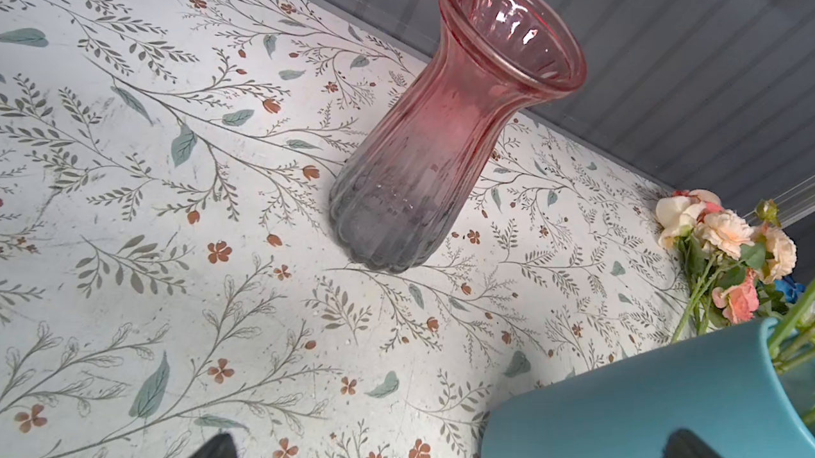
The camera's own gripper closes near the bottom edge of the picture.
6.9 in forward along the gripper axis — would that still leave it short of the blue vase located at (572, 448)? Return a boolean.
false
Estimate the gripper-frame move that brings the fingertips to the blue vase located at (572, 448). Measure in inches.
right by 2.8 in, down by 5.6 in, forward by 4.1 in
